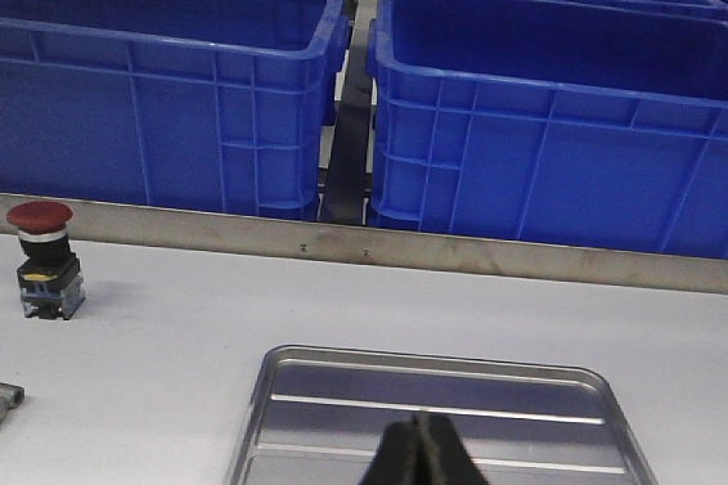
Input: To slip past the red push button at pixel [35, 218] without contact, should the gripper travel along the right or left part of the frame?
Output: right
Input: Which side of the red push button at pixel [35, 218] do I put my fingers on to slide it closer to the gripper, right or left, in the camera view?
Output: left
